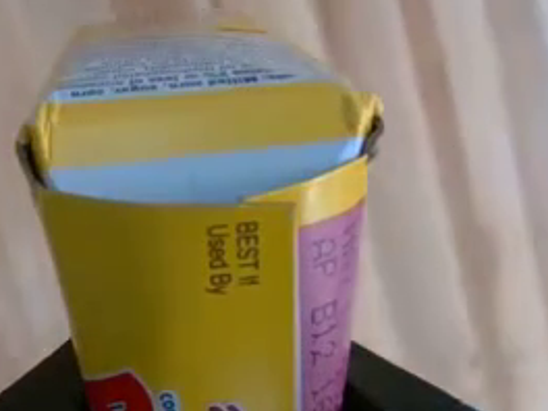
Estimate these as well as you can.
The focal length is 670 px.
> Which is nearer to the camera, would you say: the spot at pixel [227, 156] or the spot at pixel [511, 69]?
the spot at pixel [227, 156]
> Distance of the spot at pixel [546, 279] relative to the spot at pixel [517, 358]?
approx. 4.5 centimetres
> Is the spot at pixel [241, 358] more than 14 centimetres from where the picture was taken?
no
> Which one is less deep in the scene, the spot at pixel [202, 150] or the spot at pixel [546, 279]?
the spot at pixel [202, 150]
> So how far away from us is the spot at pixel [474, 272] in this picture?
approx. 37.8 centimetres
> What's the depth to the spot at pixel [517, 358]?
approx. 39.3 centimetres
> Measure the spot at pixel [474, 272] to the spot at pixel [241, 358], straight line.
approx. 32.3 centimetres
